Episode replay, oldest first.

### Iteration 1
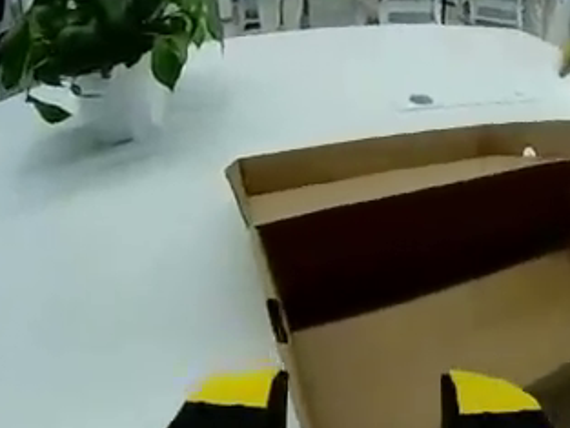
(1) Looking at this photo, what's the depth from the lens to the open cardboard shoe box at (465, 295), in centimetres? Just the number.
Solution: 28.2
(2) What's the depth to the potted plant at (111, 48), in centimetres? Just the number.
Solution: 43.2
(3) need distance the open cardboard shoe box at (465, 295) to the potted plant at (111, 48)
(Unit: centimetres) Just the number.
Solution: 49.2
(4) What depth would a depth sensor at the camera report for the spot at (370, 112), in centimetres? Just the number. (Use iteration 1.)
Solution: 55.6
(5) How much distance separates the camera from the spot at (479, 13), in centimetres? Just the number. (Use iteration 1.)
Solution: 255.9

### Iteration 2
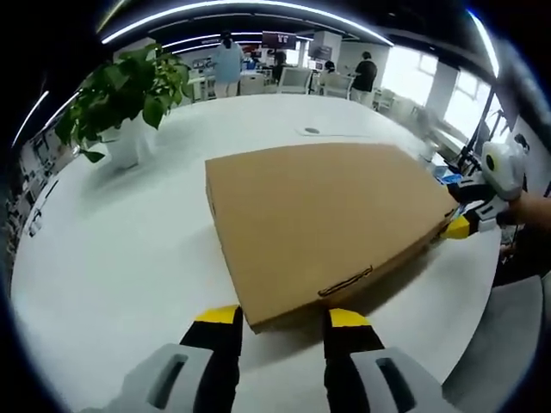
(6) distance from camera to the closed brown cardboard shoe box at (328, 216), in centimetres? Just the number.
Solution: 12.7
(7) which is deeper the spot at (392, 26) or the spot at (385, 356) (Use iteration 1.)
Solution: spot at (392, 26)
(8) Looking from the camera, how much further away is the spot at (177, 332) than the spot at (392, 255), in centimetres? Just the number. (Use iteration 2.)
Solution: 2.7
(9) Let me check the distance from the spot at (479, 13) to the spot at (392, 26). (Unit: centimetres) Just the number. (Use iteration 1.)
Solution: 227.1
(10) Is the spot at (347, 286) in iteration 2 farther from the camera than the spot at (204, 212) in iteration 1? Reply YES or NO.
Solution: NO
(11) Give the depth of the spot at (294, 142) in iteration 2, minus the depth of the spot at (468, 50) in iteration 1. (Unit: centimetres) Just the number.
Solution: -42.1
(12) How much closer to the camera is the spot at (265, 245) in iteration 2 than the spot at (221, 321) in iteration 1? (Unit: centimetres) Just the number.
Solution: 19.1
